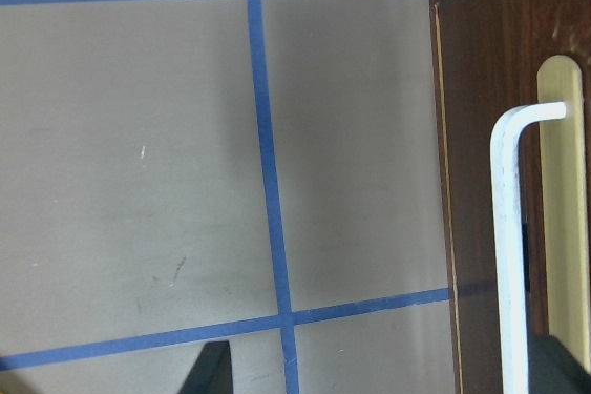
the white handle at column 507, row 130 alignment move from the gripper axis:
Right: 6 cm / up: 7 cm
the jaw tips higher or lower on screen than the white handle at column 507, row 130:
Lower
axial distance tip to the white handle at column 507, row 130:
6 cm
